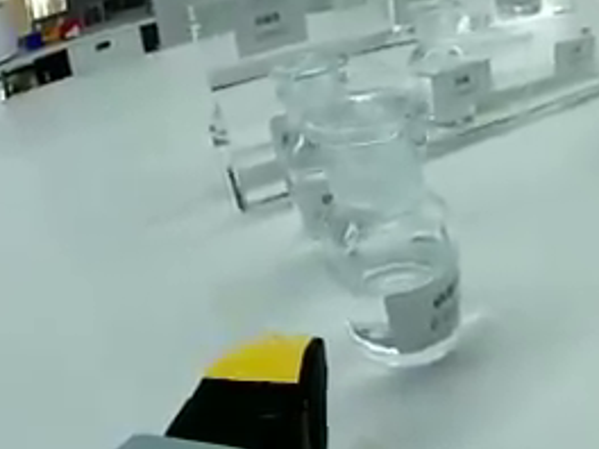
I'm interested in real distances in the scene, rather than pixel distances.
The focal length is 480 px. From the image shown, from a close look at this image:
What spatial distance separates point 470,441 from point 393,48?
264 millimetres

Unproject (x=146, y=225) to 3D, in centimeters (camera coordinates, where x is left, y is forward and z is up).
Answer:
(10.2, 30.7, -0.5)

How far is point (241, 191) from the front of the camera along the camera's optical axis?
30.5cm

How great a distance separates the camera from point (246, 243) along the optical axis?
0.868 ft

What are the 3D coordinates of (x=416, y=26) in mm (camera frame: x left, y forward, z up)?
(-77, 304, 137)

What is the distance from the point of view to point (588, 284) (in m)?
0.17

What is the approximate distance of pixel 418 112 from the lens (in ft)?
0.44

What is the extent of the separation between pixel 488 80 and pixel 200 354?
25.9 centimetres

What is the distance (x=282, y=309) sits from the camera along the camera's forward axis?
213 mm

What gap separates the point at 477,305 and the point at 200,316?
0.404 ft

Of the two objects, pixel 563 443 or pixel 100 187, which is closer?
pixel 563 443

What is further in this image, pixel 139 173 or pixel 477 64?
pixel 139 173

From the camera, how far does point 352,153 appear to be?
0.13 meters

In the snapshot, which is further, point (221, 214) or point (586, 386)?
point (221, 214)

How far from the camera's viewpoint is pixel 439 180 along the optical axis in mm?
274

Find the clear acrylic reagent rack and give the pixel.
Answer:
[486, 89]

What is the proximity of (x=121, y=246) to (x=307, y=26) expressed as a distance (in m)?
0.19

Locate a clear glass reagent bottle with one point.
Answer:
[398, 264]

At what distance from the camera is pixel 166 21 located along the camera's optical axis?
1013mm
